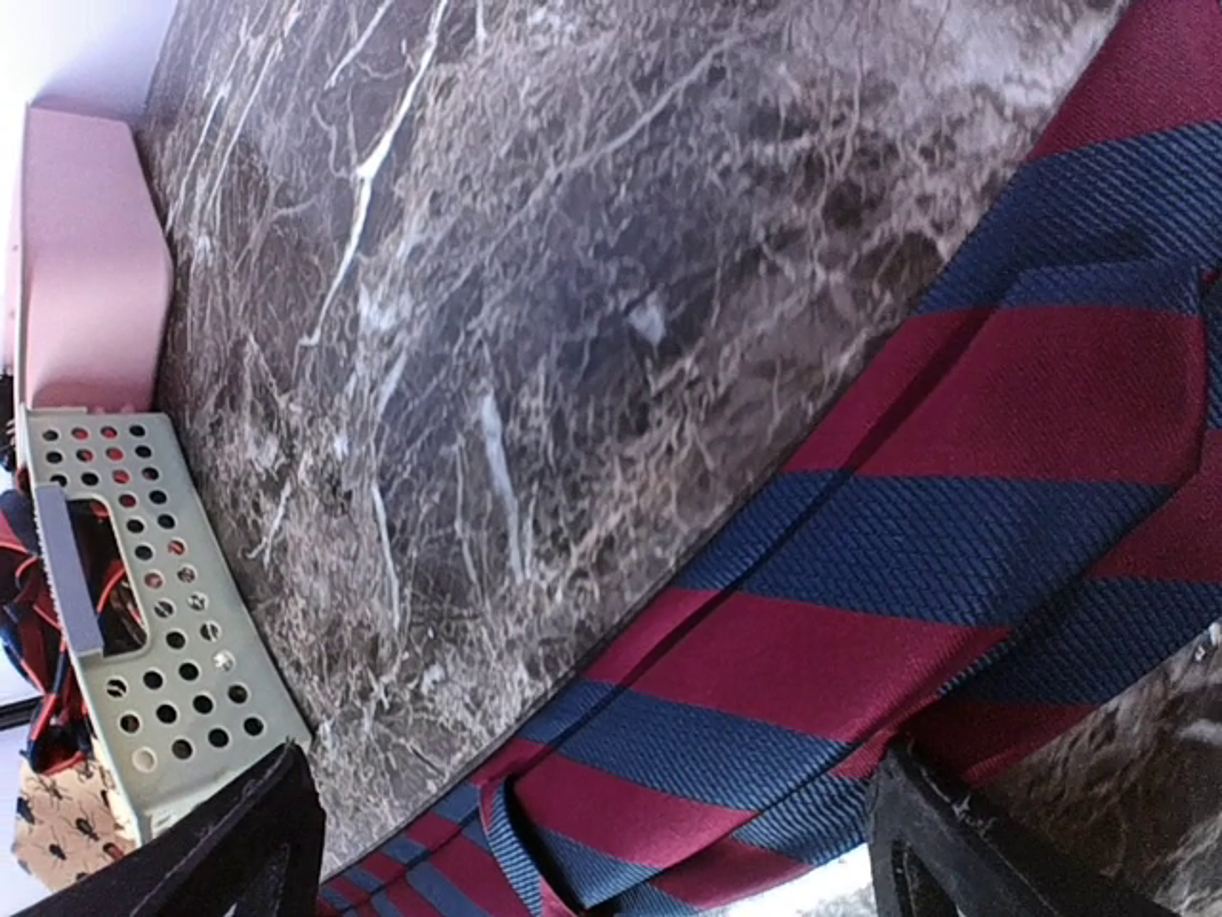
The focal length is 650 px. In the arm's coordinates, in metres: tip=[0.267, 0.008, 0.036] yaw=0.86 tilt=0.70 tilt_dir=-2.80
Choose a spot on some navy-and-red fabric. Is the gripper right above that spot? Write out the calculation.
Navy-and-red fabric: at (986, 545)
Spot straight below the gripper: (660, 739)
Error right in the picture ≈ 0.049 m
Error up in the picture ≈ 0.042 m
Picture right, in the arm's axes = (cos(yaw), sin(yaw)) = (cos(0.86), sin(0.86)) = (0.652, 0.758)
Picture up, in the arm's axes = (-sin(yaw), cos(yaw)) = (-0.758, 0.652)
Move = error right * picture right + error up * picture up = 0.049 * (0.652, 0.758) + 0.042 * (-0.758, 0.652) = (0.000, 0.065) m
Goal = tip + move = (0.267, 0.008) + (0.000, 0.065) = (0.267, 0.073) m
Distance to move = sqrt(0.000^2 + 0.065^2) = 0.065 m
Lined up (within 0.02 m)? 0.065 >= 0.02, so no
